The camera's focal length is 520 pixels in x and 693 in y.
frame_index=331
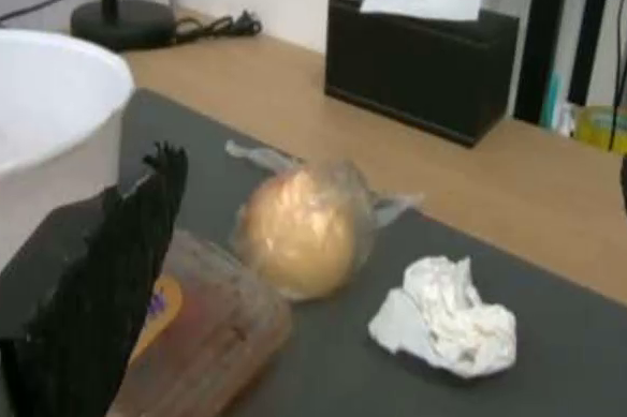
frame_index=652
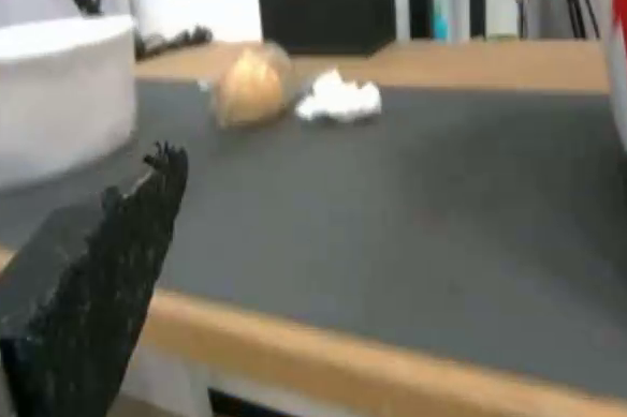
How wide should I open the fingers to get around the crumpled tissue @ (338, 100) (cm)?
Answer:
Roughly 5.4 centimeters.
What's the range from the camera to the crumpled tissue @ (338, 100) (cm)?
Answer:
Approximately 55.9 centimeters.
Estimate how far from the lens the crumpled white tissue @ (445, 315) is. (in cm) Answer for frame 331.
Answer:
Close to 32.1 centimeters.
